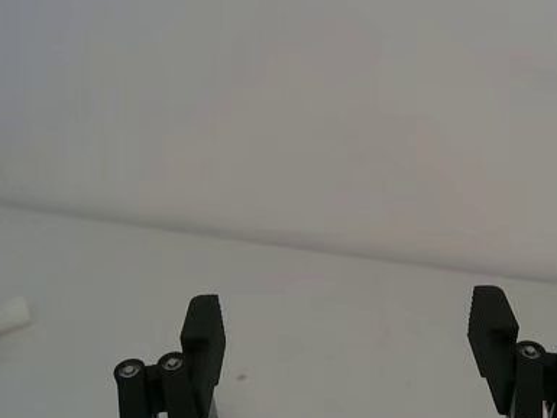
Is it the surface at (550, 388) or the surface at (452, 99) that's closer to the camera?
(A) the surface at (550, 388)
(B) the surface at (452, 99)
A
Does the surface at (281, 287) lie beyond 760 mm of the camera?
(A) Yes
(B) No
B
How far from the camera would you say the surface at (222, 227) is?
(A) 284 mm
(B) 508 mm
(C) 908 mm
B
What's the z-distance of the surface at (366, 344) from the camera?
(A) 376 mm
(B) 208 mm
A
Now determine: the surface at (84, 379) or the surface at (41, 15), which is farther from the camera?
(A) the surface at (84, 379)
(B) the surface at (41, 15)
B
